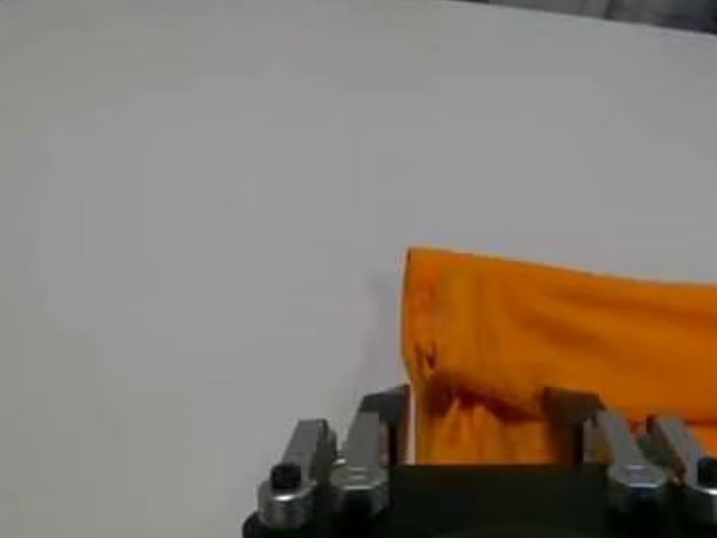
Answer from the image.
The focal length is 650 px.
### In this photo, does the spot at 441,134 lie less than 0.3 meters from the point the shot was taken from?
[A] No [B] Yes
A

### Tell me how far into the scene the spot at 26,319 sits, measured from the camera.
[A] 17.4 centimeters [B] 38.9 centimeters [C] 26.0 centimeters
C

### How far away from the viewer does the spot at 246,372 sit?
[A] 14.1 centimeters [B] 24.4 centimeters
B

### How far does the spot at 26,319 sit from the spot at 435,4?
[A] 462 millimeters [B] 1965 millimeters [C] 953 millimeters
A

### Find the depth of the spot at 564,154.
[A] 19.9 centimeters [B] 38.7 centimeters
B

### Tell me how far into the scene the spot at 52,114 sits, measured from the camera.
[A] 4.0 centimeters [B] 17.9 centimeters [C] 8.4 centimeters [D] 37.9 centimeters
D

